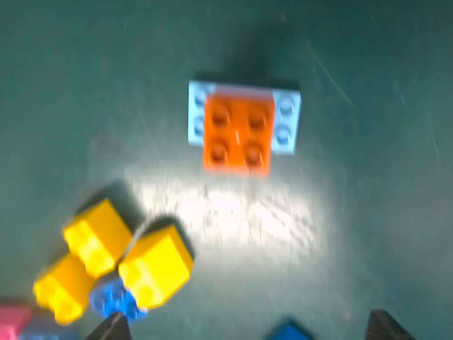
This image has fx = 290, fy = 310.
1. Are the fingertips left or right of the light blue long lego brick at (288, 99) from this viewpoint?
left
2. Looking through the camera, how would the light blue long lego brick at (288, 99) have to move, left/right, up/down and forward/back, to end up at the small orange lego brick at (239, 117)?
1.1 inches to the left, 0.6 inches down and 1.2 inches back
